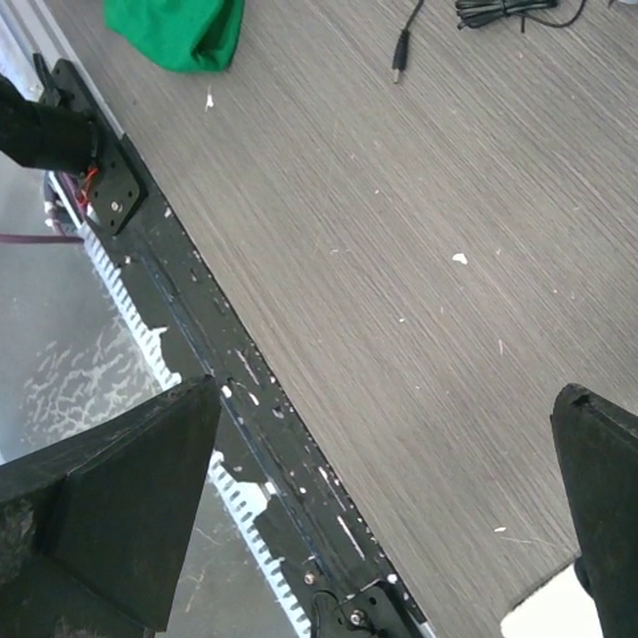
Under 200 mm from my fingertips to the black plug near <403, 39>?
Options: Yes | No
No
